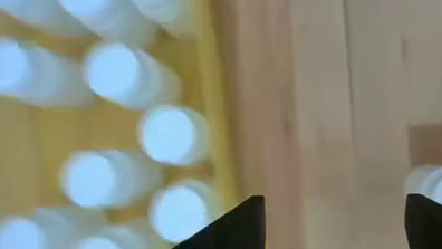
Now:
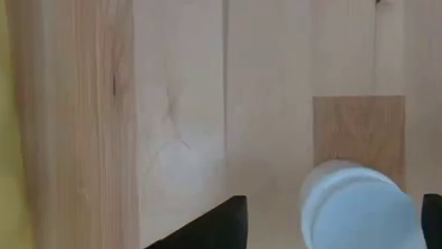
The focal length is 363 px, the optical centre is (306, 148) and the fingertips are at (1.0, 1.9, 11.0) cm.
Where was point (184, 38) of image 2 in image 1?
[326, 94]
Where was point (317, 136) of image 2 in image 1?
[412, 149]
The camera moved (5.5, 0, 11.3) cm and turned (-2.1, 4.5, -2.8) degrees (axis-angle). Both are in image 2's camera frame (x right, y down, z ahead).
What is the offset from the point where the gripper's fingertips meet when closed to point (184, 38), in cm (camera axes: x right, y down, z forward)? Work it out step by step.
In image 1: (326, 94)
Lens distortion: small
Corrected for the turn = (326, 94) rotated by (2.1, -4.5, 2.8) degrees = (300, 81)
Shift in x = 300 − 184 = 116 px
Pixels from centre = 300 − 306 = -6 px
Depth = (focal length × move right − pixels from centre × move ahead) ÷ shift = (363 × 5.5 − (-6) × 11.3) ÷ 116 = (1996.5 − (-67.8)) ÷ 116 = 2064.3 ÷ 116 = 17.8 cm
Right of the camera = (x − centre x) × depth ÷ focal length = (184 − 306) × 17.8 ÷ 363 = -6.0 cm
Down from the camera = (y − centre y) × depth ÷ focal length = (38 − 148) × 17.8 ÷ 363 = -5.4 cm
Offset = (right, down, depth) − fingertips = (-6.0, -5.4, 17.8) − (1.0, 1.9, 11.0) = (-7.0, -7.3, 6.8) cm
Would the fingertips close on that exact spot? no
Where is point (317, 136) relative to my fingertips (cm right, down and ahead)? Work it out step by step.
In image 1: (412, 149)
Lens distortion: small
Corrected for the turn = (412, 149) rotated by (2.1, -4.5, 2.8) degrees = (382, 140)
Shift in x = 382 − 317 = 65 px
Pixels from centre = 382 − 306 = 76 px
Depth = (focal length × move right − pixels from centre × move ahead) ÷ shift = (363 × 5.5 − 76 × 11.3) ÷ 65 = (1996.5 − 858.8) ÷ 65 = 1137.7 ÷ 65 = 17.5 cm
Right of the camera = (x − centre x) × depth ÷ focal length = (317 − 306) × 17.5 ÷ 363 = 0.5 cm
Down from the camera = (y − centre y) × depth ÷ focal length = (136 − 148) × 17.5 ÷ 363 = -0.6 cm
Offset = (right, down, depth) − fingertips = (0.5, -0.6, 17.5) − (1.0, 1.9, 11.0) = (-0.5, -2.5, 6.5) cm
Would the fingertips close on that exact spot? no
